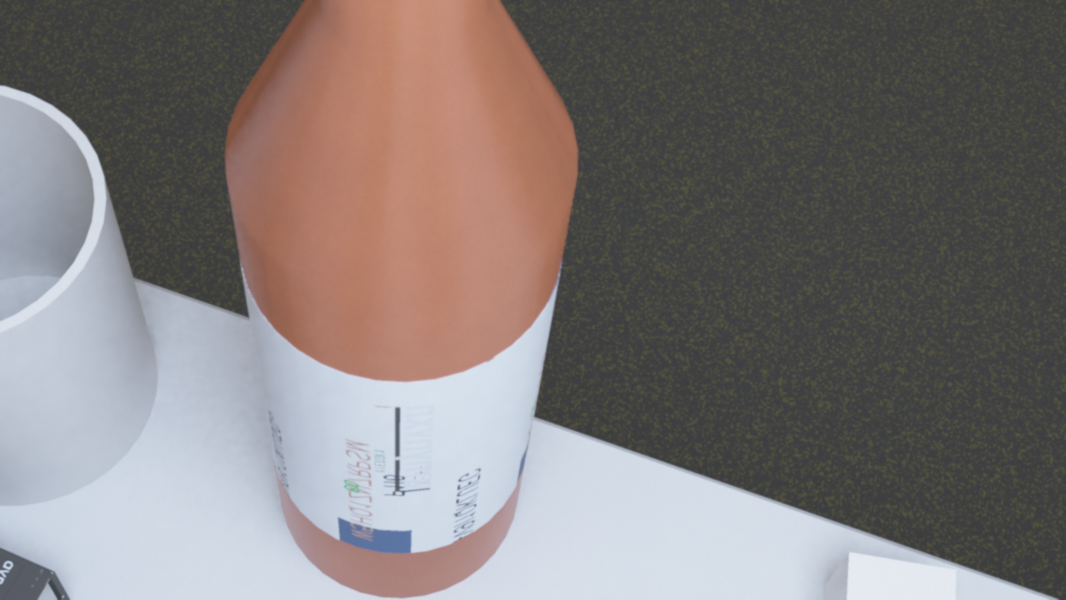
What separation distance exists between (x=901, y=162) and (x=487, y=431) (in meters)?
1.204

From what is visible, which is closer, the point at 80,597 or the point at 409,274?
the point at 409,274

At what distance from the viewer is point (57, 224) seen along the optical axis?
490 mm

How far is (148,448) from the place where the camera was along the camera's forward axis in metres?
0.499

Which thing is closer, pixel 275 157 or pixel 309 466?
pixel 275 157

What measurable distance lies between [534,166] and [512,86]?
0.066ft

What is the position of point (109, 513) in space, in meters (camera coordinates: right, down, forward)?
(-0.132, 0.067, 0.487)

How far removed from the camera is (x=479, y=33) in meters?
0.291

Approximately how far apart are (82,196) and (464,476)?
14.8 cm

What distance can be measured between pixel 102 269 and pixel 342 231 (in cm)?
13.7

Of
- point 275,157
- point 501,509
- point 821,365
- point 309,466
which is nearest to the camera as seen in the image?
point 275,157

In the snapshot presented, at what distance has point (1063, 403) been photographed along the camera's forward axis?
1408mm

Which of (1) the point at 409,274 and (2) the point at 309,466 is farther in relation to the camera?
(2) the point at 309,466

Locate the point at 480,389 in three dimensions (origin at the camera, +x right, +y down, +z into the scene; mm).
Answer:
(-12, 21, 366)

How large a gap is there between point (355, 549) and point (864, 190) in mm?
1133

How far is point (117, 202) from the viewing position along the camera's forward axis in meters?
1.434

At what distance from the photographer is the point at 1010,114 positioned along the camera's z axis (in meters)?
1.565

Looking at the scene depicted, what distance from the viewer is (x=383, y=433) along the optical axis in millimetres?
375

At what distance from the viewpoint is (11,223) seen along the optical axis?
493mm

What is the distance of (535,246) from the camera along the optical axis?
32.7 centimetres

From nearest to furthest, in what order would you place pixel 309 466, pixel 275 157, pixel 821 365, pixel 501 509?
pixel 275 157, pixel 309 466, pixel 501 509, pixel 821 365

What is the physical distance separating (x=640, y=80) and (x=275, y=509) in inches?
43.73

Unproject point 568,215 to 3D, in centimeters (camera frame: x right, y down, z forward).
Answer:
(0.8, -1.8, 34.0)
